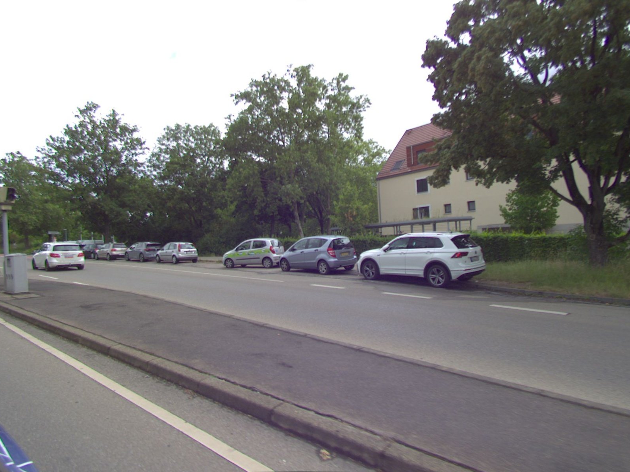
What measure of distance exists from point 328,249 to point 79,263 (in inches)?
540

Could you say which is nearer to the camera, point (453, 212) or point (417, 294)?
point (417, 294)

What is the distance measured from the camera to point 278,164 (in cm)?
3530

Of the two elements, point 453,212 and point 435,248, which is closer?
point 435,248

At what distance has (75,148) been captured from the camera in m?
38.9

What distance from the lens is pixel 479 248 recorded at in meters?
12.5

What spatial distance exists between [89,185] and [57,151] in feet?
14.0

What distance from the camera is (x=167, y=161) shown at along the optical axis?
145ft

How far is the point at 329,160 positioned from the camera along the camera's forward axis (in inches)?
1572

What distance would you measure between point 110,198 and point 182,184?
8.23 meters

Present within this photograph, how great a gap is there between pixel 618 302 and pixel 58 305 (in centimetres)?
1284

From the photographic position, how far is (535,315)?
789cm

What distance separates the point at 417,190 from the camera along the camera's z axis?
4074cm

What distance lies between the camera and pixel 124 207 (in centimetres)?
4269

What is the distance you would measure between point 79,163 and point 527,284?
3943cm

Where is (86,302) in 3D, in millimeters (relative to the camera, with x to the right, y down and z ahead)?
(-5498, 1561, 9304)

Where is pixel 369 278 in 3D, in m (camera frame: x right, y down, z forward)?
(1.99, 1.50, 14.31)

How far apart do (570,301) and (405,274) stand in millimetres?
4582

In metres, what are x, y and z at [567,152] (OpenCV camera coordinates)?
(7.13, -2.29, 11.28)

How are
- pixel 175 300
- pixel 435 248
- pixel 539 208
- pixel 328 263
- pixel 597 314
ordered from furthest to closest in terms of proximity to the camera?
pixel 539 208, pixel 328 263, pixel 435 248, pixel 175 300, pixel 597 314

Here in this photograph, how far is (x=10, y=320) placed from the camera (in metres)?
7.73

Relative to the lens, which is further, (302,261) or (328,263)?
(302,261)

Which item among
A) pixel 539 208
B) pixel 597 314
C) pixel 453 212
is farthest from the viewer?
pixel 453 212
